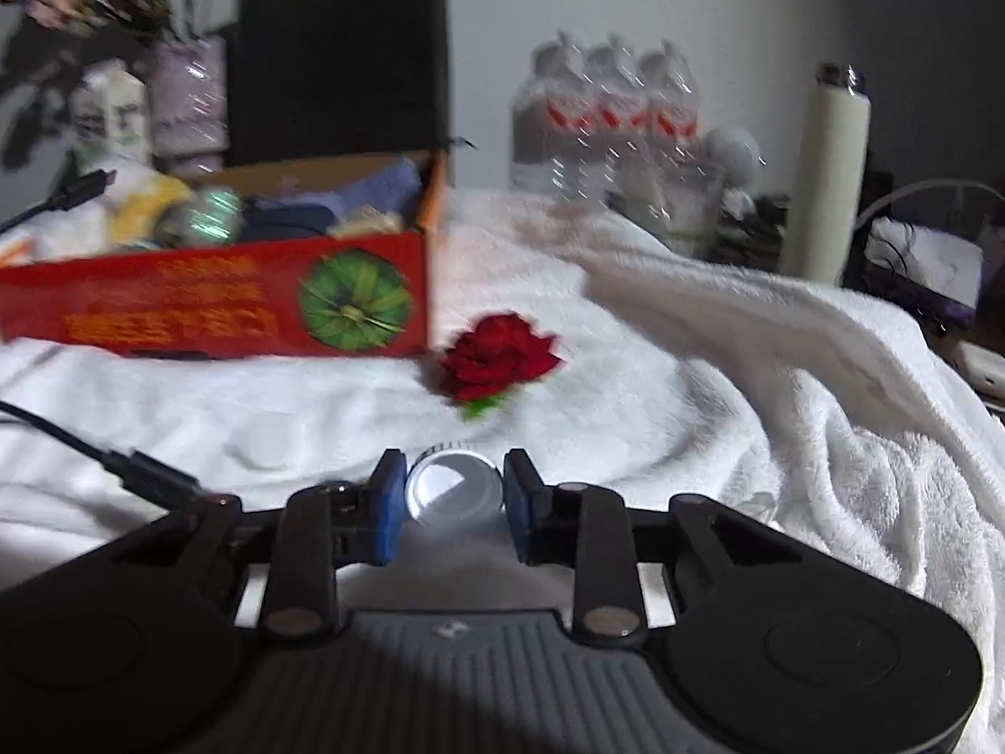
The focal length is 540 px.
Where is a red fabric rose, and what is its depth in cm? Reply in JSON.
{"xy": [499, 358], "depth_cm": 23.8}
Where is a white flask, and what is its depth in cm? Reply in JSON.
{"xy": [829, 175], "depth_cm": 34.9}
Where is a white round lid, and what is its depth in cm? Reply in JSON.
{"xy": [268, 445], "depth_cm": 21.8}
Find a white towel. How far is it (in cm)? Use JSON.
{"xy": [709, 393], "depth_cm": 23.6}
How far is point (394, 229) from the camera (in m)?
0.323
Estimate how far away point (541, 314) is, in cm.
32.0
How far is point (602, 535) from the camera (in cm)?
8.0
